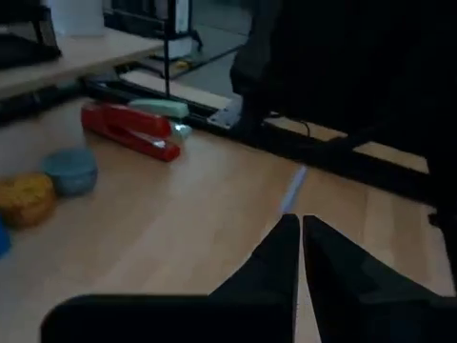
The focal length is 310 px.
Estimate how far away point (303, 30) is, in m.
0.623
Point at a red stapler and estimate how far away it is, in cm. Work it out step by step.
Location: (140, 130)
Edge pixels: (126, 146), (137, 110)
Size in the image = √((137 - 126)² + (146 - 110)²) = 38 px
Actual size ≈ 6.4 cm
Distance from the camera = focal length × actual size / size in the image = 310 × 6.4 / 38 = 52.2 cm
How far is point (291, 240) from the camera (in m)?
0.082
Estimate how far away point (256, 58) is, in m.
0.505
